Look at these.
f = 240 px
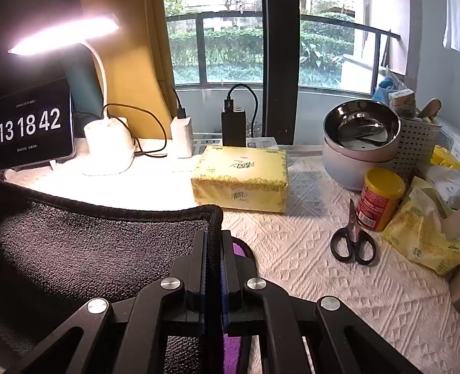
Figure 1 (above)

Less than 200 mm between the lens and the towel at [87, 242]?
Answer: Yes
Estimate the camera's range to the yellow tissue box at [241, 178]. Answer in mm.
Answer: It's about 284 mm away.
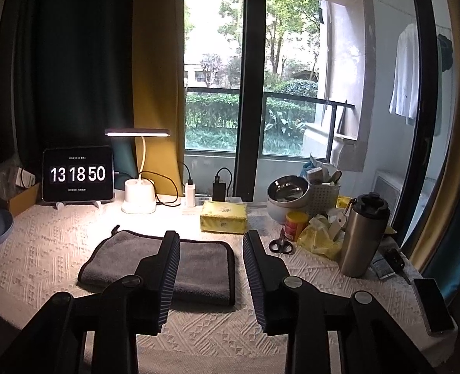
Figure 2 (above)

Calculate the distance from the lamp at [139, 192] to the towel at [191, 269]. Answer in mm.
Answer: The distance is about 338 mm.
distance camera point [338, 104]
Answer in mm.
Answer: That's 2214 mm.
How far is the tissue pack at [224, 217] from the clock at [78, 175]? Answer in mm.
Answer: About 480 mm, straight-line.
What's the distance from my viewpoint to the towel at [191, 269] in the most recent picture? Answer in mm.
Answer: Around 454 mm.
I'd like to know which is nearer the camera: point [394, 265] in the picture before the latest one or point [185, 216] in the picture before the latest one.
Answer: Point [185, 216] in the picture before the latest one, I think.
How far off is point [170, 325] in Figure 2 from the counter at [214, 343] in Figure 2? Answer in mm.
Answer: 78 mm
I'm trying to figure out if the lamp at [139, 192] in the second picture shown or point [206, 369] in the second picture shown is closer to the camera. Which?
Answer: Point [206, 369] in the second picture shown is nearer.
